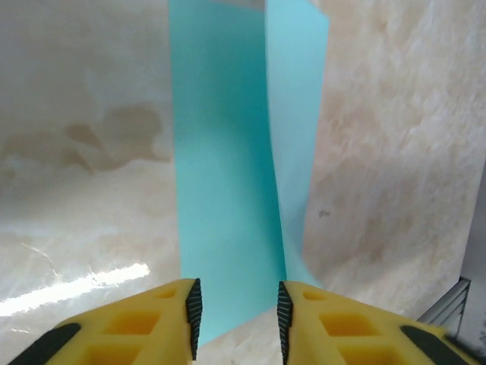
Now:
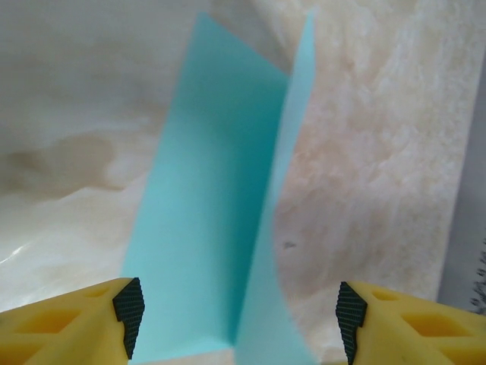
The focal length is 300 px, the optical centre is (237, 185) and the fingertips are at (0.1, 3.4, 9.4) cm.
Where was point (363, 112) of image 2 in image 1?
[395, 76]
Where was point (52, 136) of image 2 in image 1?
[104, 107]
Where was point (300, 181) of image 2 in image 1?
[334, 149]
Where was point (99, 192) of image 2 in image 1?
[149, 164]
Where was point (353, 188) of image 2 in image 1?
[384, 155]
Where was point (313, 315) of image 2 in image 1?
[346, 283]
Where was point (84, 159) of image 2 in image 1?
[134, 130]
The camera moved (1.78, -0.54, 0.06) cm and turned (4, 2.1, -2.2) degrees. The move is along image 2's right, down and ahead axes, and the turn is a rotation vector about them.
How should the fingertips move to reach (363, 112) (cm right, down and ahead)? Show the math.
Same point in image 1: (395, 76)
Lens distortion: small
With the camera's turn undone = (395, 76) rotated by (-4, -2.1, 2.2) degrees = (382, 107)
Parallax in x = 382 − 363 = 19 px
Pixels from centre = 382 − 237 = 145 px
Depth = (focal length × move right − pixels from centre × move ahead) ÷ parallax = (300 × 1.78 − 145 × 0.06) ÷ 19 = (534 − 8.7) ÷ 19 = 525.3 ÷ 19 = 27.6 cm
Right of the camera = (x − centre x) × depth ÷ focal length = (363 − 237) × 27.6 ÷ 300 = 11.6 cm
Down from the camera = (y − centre y) × depth ÷ focal length = (112 − 185) × 27.6 ÷ 300 = -6.7 cm
From the fingertips = (right, down, depth) − fingertips = (11.6, -6.7, 27.6) − (0.1, 3.4, 9.4) = (11.5, -10.1, 18.2) cm
Between the fingers? no
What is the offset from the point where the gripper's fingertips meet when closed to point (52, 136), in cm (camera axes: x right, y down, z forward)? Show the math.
Same point in image 1: (104, 107)
Lens distortion: small
With the camera's turn undone = (104, 107) rotated by (-4, -2.1, 2.2) degrees = (96, 123)
Parallax in x = 96 − 52 = 44 px
Pixels from centre = 96 − 237 = -141 px
Depth = (focal length × move right − pixels from centre × move ahead) ÷ parallax = (300 × 1.78 − (-141) × 0.06) ÷ 44 = (534 − (-8.46)) ÷ 44 = 542.46 ÷ 44 = 12.3 cm
Right of the camera = (x − centre x) × depth ÷ focal length = (52 − 237) × 12.3 ÷ 300 = -7.6 cm
Down from the camera = (y − centre y) × depth ÷ focal length = (136 − 185) × 12.3 ÷ 300 = -2.0 cm
From the fingertips = (right, down, depth) − fingertips = (-7.6, -2.0, 12.3) − (0.1, 3.4, 9.4) = (-7.7, -5.4, 2.9) cm
Between the fingers? no
